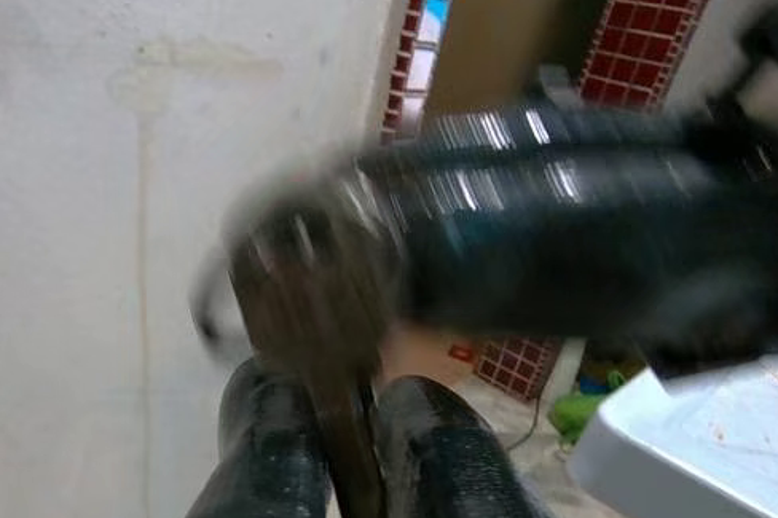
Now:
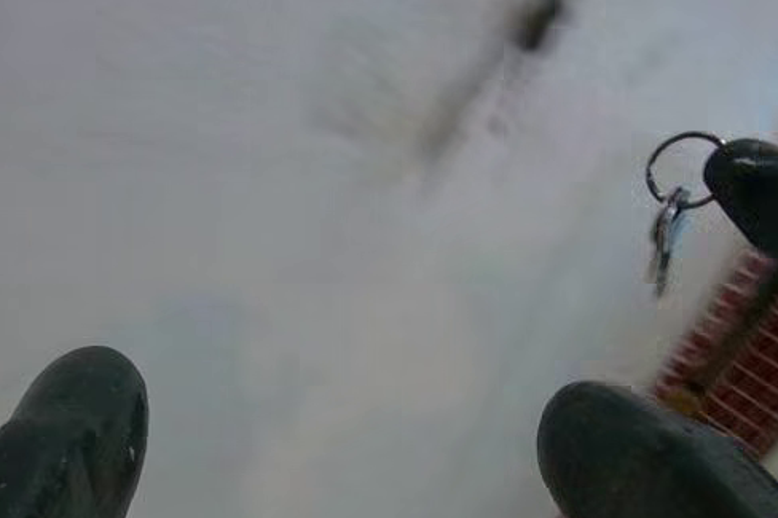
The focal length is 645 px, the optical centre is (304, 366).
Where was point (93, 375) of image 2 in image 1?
on the gripper
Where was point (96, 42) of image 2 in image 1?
out of view
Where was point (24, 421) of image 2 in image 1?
on the gripper
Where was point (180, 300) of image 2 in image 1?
out of view
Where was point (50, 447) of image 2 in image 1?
on the gripper
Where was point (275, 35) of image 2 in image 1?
out of view
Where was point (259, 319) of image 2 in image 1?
out of view
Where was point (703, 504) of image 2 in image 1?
on the gripper
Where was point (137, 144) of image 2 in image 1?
out of view
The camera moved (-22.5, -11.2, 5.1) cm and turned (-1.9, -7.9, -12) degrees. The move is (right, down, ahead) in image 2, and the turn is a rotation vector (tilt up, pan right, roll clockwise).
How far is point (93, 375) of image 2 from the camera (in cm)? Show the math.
Same point in image 1: it moves with the camera, so can't triangulate
Depth ≈ 9.0 cm
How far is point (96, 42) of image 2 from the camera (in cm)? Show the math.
Same point in image 1: out of view, so can't triangulate
Depth ≈ 25.0 cm
